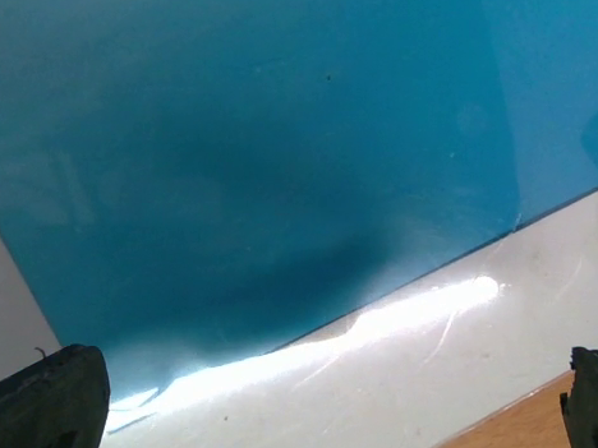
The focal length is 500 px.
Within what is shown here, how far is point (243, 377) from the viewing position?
0.131m

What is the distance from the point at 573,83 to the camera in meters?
0.136

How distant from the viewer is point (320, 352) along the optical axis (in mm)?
134

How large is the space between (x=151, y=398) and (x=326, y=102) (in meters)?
0.084

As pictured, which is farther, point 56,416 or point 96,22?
point 96,22

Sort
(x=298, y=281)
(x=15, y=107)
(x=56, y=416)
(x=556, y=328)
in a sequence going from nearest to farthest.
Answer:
(x=56, y=416) < (x=15, y=107) < (x=298, y=281) < (x=556, y=328)

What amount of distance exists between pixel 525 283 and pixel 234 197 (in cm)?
9.0

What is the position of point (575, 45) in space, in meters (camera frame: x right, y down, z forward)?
(0.079, -0.051, 0.134)

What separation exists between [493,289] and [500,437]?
52 millimetres

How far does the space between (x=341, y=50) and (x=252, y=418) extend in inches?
3.80

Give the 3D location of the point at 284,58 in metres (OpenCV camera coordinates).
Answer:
(-0.003, -0.040, 0.118)

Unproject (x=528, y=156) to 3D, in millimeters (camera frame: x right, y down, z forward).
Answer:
(65, -19, 137)

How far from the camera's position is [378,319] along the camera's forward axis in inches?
5.38

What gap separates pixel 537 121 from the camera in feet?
0.446

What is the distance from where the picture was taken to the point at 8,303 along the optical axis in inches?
4.51

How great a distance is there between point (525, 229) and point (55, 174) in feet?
0.406

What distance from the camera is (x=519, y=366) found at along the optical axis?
152mm

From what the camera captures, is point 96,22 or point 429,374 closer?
point 96,22

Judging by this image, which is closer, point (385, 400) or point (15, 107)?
point (15, 107)

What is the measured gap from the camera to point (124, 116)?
0.370 ft

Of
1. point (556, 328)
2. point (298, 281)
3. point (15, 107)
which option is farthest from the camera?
point (556, 328)

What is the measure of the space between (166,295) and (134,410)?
0.097ft

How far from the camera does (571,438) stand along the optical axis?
3.60 inches
